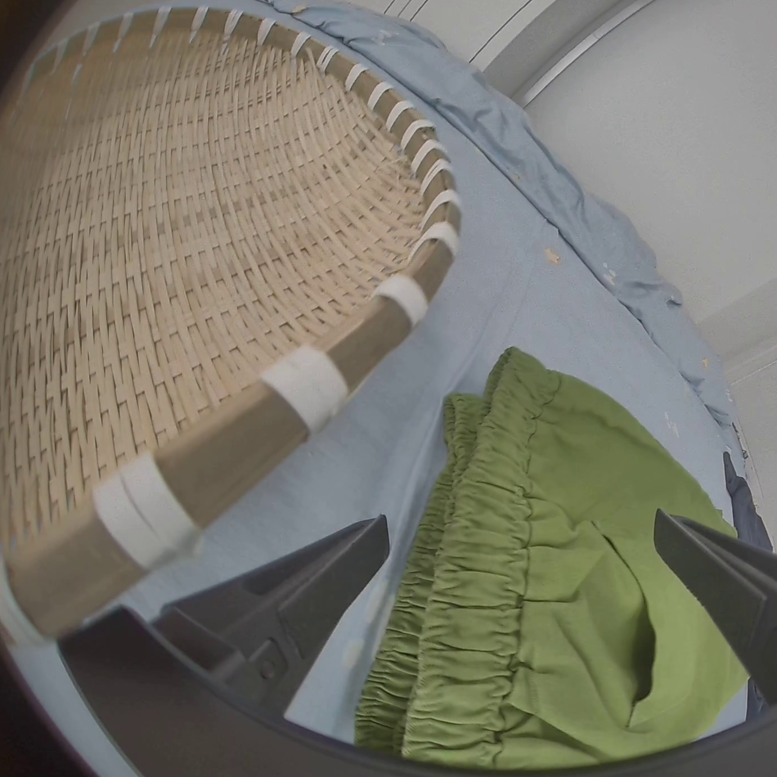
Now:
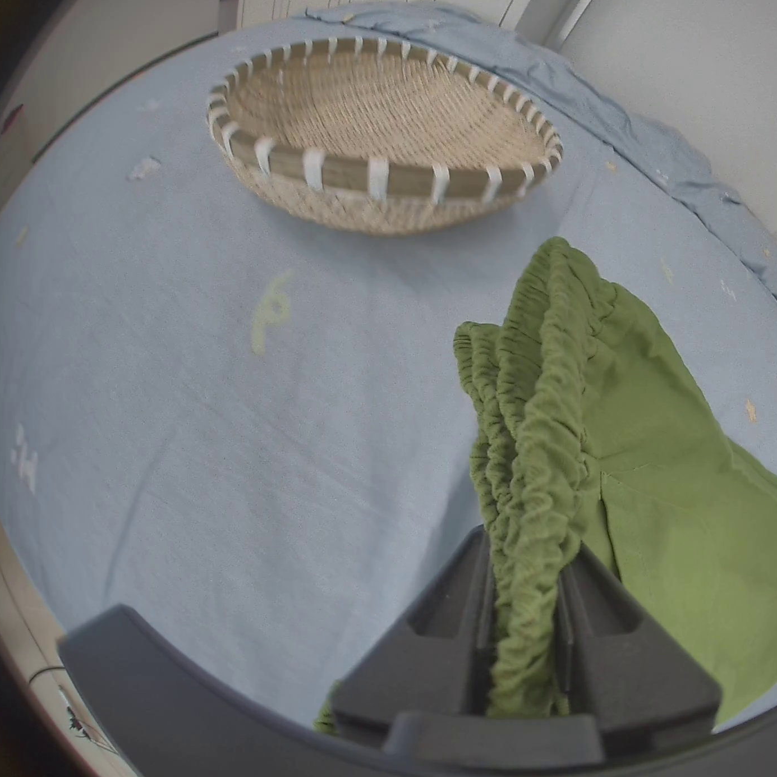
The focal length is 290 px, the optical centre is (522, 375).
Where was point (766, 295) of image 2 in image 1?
[700, 407]
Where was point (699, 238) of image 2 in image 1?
[643, 356]
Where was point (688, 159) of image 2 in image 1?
[636, 253]
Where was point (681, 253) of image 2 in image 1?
[628, 389]
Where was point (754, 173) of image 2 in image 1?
[687, 265]
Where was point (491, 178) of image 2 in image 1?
moved
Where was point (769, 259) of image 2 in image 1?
[707, 369]
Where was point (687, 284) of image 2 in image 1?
hidden
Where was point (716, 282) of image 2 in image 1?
[661, 419]
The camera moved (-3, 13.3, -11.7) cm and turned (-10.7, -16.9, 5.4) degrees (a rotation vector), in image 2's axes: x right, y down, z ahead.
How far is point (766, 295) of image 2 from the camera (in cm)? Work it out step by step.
In image 1: (700, 407)
Lens distortion: too large to triangulate
Estimated depth ≈ 60.1 cm
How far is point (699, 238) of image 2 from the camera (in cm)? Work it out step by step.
In image 1: (643, 356)
Lens distortion: too large to triangulate
Estimated depth ≈ 48.2 cm
